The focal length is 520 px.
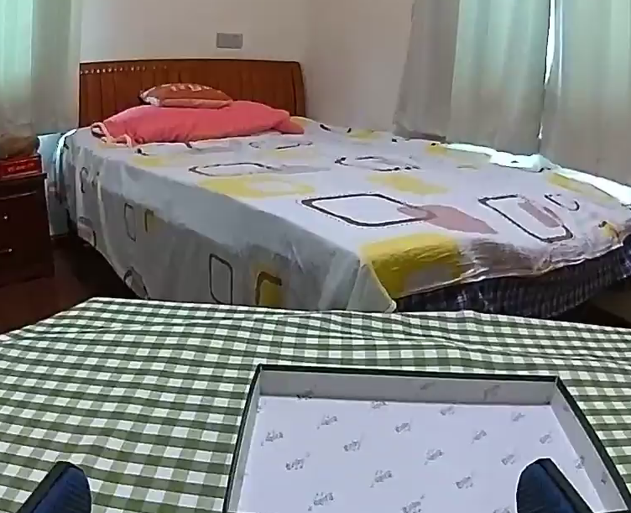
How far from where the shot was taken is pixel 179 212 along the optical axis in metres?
1.24

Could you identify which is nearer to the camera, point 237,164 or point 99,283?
point 237,164

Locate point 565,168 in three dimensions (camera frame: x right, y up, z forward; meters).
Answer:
(0.974, 0.368, 1.844)

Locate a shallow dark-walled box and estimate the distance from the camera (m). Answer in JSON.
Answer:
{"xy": [240, 452], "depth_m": 0.401}

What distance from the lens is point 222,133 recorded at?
2273 millimetres

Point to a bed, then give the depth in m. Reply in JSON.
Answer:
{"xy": [347, 201], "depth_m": 1.085}

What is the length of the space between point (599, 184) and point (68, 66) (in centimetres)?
236.7

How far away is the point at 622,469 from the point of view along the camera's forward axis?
1.368 feet

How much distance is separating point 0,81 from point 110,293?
3.881 ft

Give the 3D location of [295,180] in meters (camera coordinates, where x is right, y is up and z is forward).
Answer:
(-0.048, 0.186, 1.266)

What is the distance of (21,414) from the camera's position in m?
0.46

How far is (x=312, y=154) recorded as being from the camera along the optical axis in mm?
1790

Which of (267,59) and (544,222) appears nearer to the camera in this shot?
(544,222)

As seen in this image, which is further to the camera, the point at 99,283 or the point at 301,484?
the point at 99,283

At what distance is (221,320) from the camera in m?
0.68

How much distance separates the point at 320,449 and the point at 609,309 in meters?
1.80

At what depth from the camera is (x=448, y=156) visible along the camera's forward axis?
6.487 ft

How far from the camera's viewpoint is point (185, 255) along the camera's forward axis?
1.22 m

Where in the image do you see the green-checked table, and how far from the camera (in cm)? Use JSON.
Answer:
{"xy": [154, 369], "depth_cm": 56.7}

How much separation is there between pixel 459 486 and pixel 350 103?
105.94 inches
